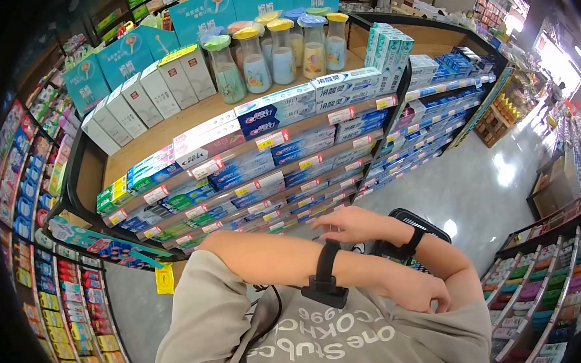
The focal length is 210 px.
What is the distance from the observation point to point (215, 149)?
0.531m

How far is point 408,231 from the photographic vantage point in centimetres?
34.9

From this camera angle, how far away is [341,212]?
0.409 m

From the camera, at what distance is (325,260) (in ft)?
0.812

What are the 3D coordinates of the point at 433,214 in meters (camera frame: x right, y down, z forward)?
(1.329, 0.318, 1.560)

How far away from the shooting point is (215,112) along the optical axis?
25.66 inches

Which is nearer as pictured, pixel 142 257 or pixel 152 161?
pixel 152 161

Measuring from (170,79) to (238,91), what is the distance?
244 millimetres

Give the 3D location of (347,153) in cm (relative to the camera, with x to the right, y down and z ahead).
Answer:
(24.8, -12.4, 86.9)

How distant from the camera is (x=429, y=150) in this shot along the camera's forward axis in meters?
1.422

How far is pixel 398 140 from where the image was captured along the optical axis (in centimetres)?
107.0

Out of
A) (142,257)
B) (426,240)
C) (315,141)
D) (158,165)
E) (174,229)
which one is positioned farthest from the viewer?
(142,257)

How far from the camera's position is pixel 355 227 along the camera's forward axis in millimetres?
382

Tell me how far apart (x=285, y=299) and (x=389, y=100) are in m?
0.693

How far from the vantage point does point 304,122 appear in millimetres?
596

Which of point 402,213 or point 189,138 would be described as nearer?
point 189,138

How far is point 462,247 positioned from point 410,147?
1.309 meters

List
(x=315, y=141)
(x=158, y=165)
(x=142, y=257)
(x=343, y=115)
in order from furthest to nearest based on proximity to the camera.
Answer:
(x=142, y=257), (x=315, y=141), (x=343, y=115), (x=158, y=165)

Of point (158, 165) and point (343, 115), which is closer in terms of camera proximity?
point (158, 165)

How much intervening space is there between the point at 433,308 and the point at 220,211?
2.666 feet

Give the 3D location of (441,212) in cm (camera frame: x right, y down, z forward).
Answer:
(144.8, 30.7, 157.2)

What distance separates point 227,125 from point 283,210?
2.360 feet

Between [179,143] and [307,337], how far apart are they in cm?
54.2
